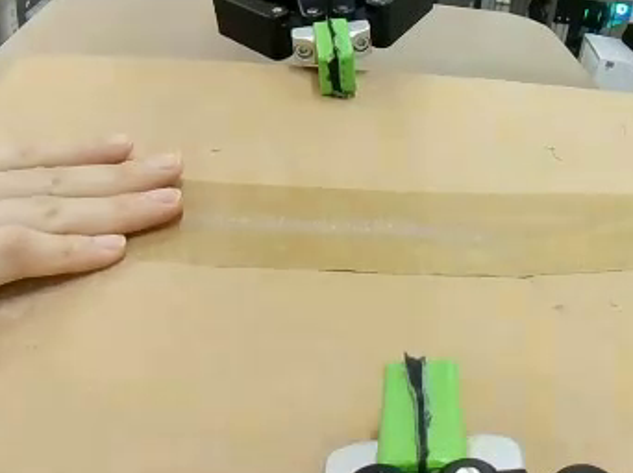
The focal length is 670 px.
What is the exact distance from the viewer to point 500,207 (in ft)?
0.805

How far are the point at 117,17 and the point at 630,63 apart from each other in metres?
1.720

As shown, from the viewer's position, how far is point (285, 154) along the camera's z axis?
0.876 feet

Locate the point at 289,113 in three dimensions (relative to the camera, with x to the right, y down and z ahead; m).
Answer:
(-0.012, -0.055, 0.295)

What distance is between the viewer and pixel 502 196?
251 mm

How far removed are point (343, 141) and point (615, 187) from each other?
0.384ft

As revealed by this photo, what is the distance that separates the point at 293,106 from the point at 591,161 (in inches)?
5.38

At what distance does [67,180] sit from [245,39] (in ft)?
0.511

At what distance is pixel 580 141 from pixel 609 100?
0.058 metres

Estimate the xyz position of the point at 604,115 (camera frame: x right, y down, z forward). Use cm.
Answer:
(14.6, -6.1, 31.5)

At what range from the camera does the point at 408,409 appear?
5.20 inches

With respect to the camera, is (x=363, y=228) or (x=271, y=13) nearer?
(x=363, y=228)

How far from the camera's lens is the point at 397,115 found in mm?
299

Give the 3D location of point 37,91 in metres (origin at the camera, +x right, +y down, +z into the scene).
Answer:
(-0.136, -0.069, 0.302)

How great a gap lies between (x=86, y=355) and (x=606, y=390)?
0.141 m

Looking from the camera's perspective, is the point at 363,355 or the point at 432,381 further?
the point at 363,355

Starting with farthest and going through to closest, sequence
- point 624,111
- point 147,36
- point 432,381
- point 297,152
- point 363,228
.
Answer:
point 147,36
point 624,111
point 297,152
point 363,228
point 432,381

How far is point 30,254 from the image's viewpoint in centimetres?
19.5

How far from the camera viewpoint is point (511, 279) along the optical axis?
0.701 feet

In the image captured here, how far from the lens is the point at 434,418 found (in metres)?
0.126

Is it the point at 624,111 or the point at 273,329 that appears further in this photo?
the point at 624,111

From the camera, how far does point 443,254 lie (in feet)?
0.730

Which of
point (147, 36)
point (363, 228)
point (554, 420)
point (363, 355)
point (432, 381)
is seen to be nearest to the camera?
point (432, 381)
